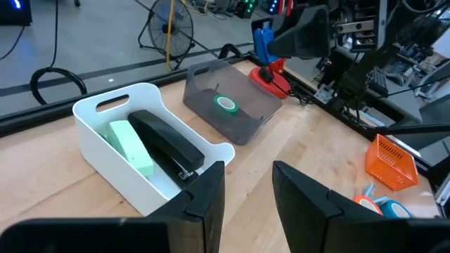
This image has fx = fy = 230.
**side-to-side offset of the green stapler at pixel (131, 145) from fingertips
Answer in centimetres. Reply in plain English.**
The left/right displacement of the green stapler at pixel (131, 145) relative to the tool tip is 13.8 centimetres to the left.

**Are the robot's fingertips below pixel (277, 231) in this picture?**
No.

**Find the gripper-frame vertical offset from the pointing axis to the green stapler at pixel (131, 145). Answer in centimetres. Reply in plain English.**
In gripper coordinates, the vertical correction needed to align with the green stapler at pixel (131, 145) is 7.0 centimetres down.

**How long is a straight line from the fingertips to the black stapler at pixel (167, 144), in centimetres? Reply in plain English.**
The gap from the gripper tips to the black stapler at pixel (167, 144) is around 24.5 centimetres.

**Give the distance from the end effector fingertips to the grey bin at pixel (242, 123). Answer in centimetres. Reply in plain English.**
The straight-line distance between the gripper tips and the grey bin is 33.7 centimetres.

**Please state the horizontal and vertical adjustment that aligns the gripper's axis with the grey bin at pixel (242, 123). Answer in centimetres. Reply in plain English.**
In gripper coordinates, pointing the fingers straight at the grey bin at pixel (242, 123) calls for a shift of 2.0 centimetres to the right and 8.7 centimetres down.

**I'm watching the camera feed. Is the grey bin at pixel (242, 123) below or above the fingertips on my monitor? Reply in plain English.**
In the camera image, the grey bin at pixel (242, 123) is above the fingertips.

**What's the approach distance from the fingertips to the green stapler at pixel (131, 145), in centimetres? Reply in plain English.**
The approach depth from the fingertips to the green stapler at pixel (131, 145) is about 18.2 centimetres.

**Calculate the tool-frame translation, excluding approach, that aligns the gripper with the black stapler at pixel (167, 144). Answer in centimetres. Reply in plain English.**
The alignment correction needed for the black stapler at pixel (167, 144) in the end effector's frame is 9.8 centimetres to the left and 8.0 centimetres down.

